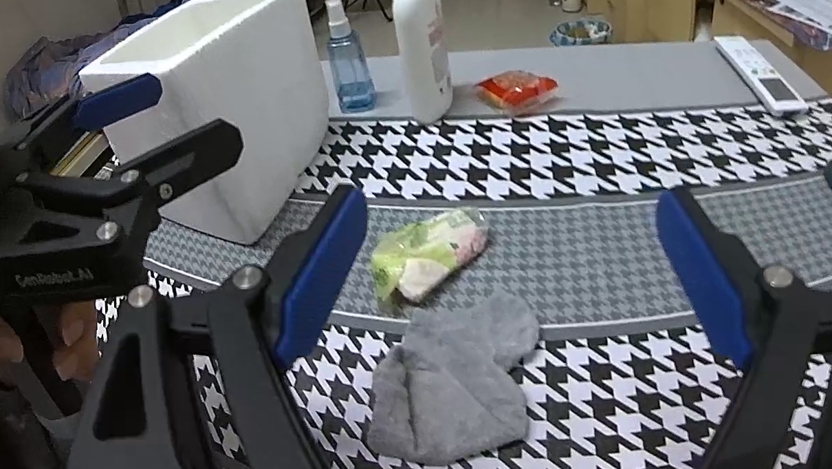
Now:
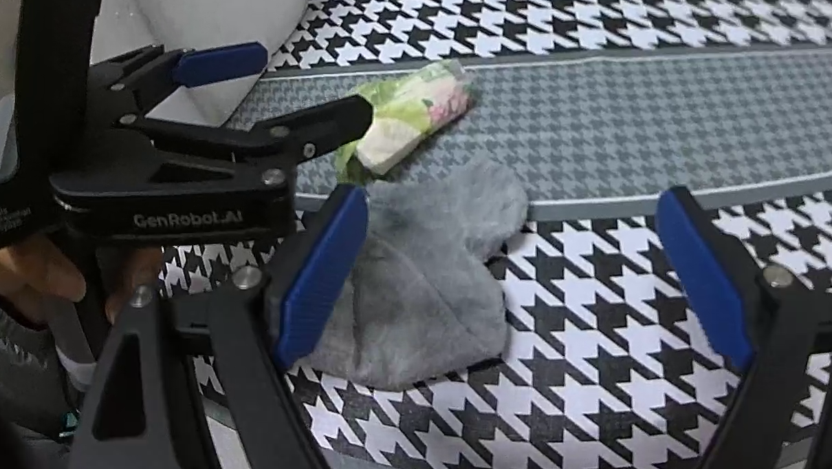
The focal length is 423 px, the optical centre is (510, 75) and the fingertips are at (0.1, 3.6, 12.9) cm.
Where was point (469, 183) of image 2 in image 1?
[492, 312]
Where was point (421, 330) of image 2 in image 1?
[462, 421]
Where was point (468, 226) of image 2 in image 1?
[494, 345]
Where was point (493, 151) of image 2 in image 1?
[507, 284]
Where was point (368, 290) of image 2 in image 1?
[418, 393]
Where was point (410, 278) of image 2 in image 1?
[449, 384]
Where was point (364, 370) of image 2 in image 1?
[420, 452]
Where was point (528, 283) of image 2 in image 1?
[540, 386]
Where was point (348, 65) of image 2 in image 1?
[373, 196]
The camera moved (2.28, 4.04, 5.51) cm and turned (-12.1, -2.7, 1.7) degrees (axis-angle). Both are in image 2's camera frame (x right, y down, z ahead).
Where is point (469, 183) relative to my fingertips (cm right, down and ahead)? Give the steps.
Same point in image 1: (492, 312)
Lens distortion: large, but it has little effect on this depth
Without the rotation = (492, 312) rotated by (12.1, 2.7, -1.7) degrees = (518, 206)
Disparity in x = 518 - 469 = 49 px
Pixels from centre = 518 - 510 = 8 px
Depth = (focal length * move right - pixels from centre * move ahead) / disparity = (423 * 2.28 - 8 * 5.51) / 49 = (964.44 - 44.08) / 49 = 920.36 / 49 = 18.8 cm
Right of the camera = (x - centre x) * depth / focal length = (469 - 510) * 18.8 / 423 = -1.8 cm
Down from the camera = (y - centre y) * depth / focal length = (183 - 75) * 18.8 / 423 = 4.8 cm
Offset = (right, down, depth) - fingertips = (-1.8, 4.8, 18.8) - (0.1, 3.6, 12.9) = (-1.9, 1.2, 5.9) cm
Is that point where the fingertips would close? no
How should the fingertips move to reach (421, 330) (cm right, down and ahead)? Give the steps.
Same point in image 1: (462, 421)
Lens distortion: large, but it has little effect on this depth
Without the rotation = (462, 421) rotated by (12.1, 2.7, -1.7) degrees = (495, 292)
Disparity in x = 495 - 421 = 74 px
Pixels from centre = 495 - 510 = -15 px
Depth = (focal length * move right - pixels from centre * move ahead) / disparity = (423 * 2.28 - (-15) * 5.51) / 74 = (964.44 - (-82.65)) / 74 = 1047.09 / 74 = 14.1 cm
Right of the camera ~ -3.5 cm
Down from the camera ~ 9.9 cm
Offset = (right, down, depth) - fingertips = (-3.5, 9.9, 14.1) - (0.1, 3.6, 12.9) = (-3.6, 6.3, 1.2) cm
Is that point where the fingertips would close? no
